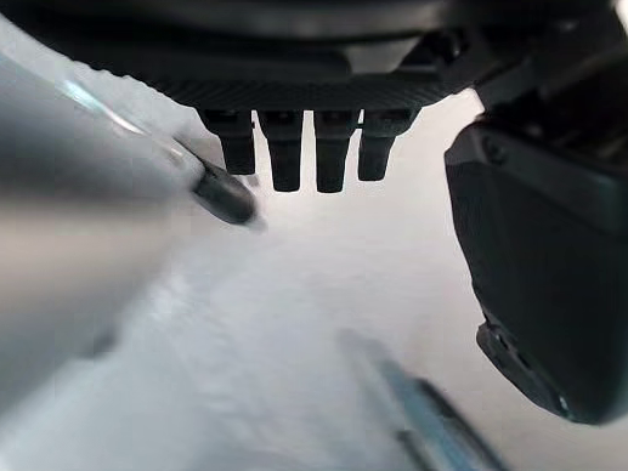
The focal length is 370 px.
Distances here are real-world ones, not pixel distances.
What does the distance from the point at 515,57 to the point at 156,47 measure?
0.05 m

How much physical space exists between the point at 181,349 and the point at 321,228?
0.982 feet

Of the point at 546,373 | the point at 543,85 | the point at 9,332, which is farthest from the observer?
the point at 9,332

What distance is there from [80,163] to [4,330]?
3.11 inches

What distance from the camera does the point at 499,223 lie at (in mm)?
65

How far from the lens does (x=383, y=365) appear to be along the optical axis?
0.65m

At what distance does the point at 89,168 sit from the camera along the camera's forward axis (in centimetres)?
17.7

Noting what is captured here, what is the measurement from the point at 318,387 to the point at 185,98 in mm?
631

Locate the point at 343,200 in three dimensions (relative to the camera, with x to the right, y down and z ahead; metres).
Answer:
(0.048, -0.057, 0.597)

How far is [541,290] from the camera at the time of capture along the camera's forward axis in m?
0.06

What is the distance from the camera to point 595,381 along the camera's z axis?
6.6 centimetres

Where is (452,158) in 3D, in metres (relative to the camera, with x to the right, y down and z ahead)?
(0.026, -0.015, 0.071)

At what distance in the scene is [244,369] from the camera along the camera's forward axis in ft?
2.03

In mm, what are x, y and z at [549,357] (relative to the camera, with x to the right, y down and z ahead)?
(45, 23, 72)

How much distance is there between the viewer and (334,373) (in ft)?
2.10

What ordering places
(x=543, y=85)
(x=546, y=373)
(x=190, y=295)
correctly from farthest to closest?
(x=190, y=295) → (x=546, y=373) → (x=543, y=85)

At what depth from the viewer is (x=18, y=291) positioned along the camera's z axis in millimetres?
138

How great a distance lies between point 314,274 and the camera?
608 mm

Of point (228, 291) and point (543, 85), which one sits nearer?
point (543, 85)

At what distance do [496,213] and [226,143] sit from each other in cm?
10.1

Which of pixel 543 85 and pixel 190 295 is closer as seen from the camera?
pixel 543 85

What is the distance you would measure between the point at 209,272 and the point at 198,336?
109mm

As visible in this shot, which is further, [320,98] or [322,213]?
[322,213]
